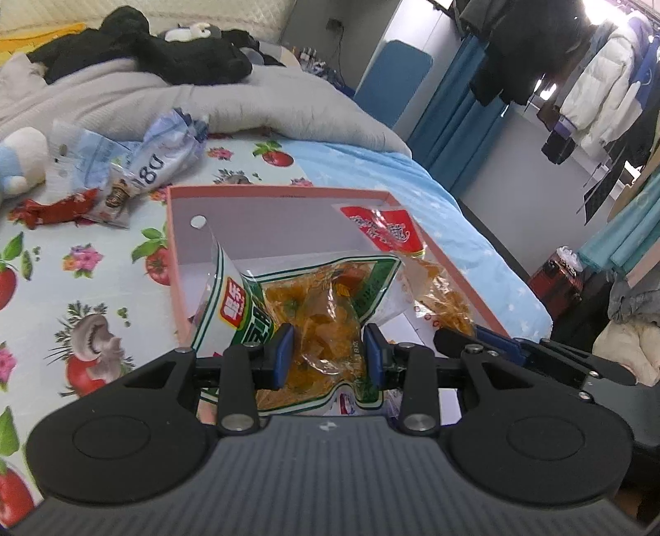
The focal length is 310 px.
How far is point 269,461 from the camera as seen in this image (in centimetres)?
4.8

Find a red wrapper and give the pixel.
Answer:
(58, 210)

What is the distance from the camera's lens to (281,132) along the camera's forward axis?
682 millimetres

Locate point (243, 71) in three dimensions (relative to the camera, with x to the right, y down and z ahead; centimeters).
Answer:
(-23.9, -52.1, 71.8)

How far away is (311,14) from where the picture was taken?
1521 mm

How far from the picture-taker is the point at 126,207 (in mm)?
360

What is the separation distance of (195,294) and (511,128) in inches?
88.56

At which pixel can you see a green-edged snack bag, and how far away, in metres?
[314,305], 0.150 metres

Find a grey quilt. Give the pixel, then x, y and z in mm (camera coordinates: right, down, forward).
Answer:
(248, 103), at (-179, -341, 600)

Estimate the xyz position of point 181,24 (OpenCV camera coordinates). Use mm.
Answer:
(-813, -1282, 1172)

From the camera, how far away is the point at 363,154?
2.554 feet

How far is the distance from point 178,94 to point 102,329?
49.8 centimetres

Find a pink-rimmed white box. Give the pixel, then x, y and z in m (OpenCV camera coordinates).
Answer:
(264, 190), at (-0.074, -0.078, 0.340)

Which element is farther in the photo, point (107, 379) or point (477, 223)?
point (477, 223)

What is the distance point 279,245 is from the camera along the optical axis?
415 millimetres

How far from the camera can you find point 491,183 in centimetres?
202.3

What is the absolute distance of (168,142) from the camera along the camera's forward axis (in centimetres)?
41.0

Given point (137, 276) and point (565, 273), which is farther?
point (565, 273)

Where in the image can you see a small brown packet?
(118, 198)

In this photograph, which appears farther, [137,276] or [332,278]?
[137,276]

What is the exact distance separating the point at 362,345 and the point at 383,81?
5.922 ft

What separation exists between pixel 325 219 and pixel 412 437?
377 mm
